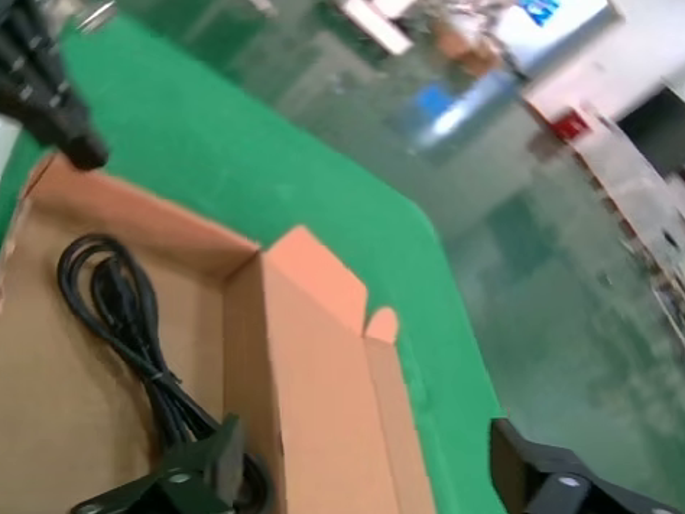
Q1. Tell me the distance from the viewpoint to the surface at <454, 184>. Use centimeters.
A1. 383 cm

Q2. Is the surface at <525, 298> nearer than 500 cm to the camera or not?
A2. yes

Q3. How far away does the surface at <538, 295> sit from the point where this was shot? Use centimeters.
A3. 337 cm

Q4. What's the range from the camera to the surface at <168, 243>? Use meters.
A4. 0.46 m

